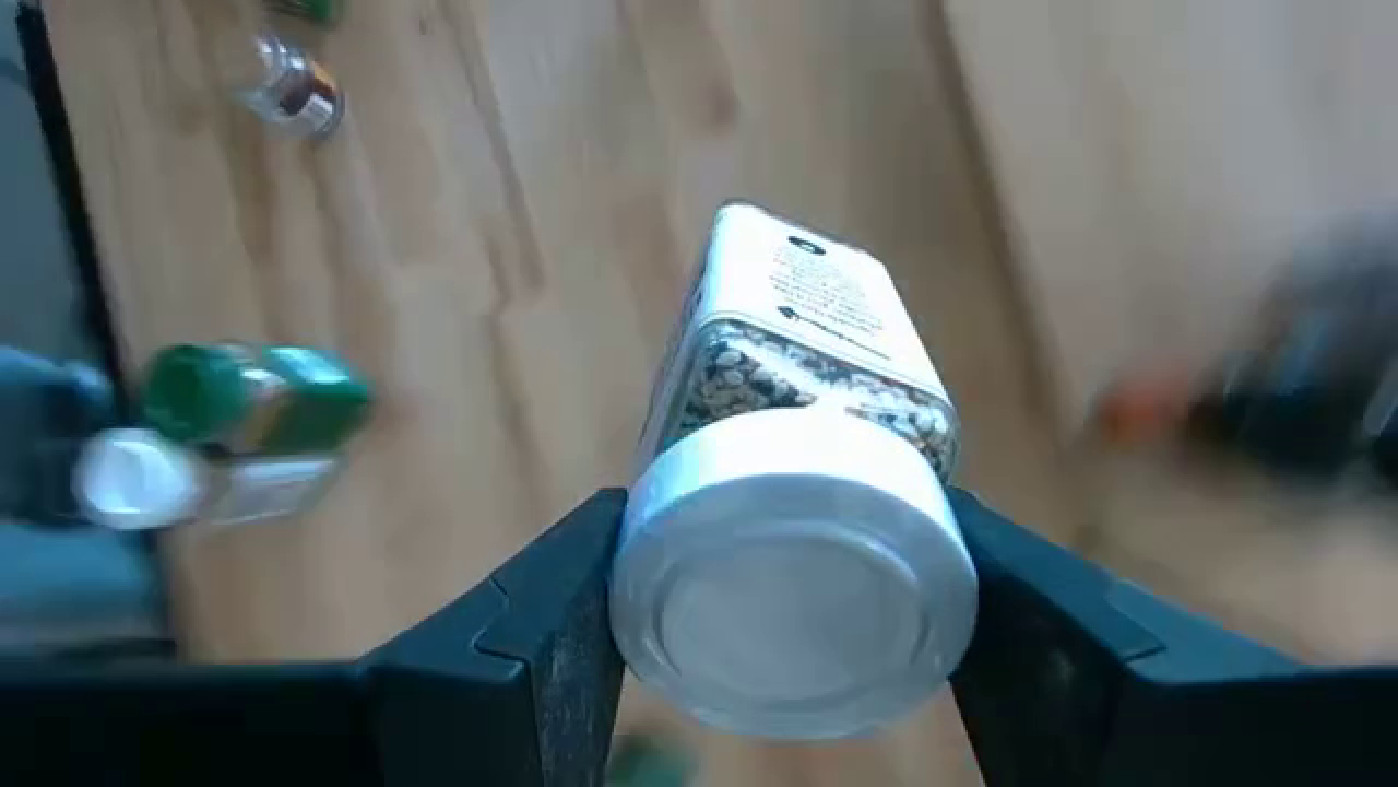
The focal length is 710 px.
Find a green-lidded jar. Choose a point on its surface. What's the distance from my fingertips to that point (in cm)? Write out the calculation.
Where the fingertips would meet: pixel (781, 517), depth ~ 10.9 cm
Green-lidded jar: pixel (241, 396), depth ~ 31.7 cm
Ahead = object depth - fingertip depth = 31.7 - 10.9 = 20.8 cm
Right of the fingertips ~ -22.3 cm
Down from the fingertips ~ -1.9 cm
Distance = sqrt(ahead**2 + right**2 + down**2) = sqrt(20.8**2 + (-22.3)**2 + (-1.9)**2) = 30.6 cm
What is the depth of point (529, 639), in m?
0.062
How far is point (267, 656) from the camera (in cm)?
41.7
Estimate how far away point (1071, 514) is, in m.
0.357
